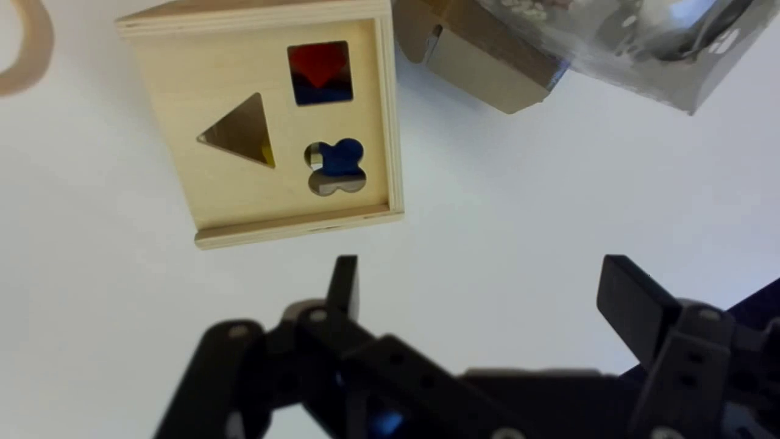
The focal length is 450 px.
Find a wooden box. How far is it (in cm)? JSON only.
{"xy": [287, 128], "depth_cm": 26.7}
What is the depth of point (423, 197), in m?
0.461
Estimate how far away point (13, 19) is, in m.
0.322
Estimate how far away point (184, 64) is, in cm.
23.6
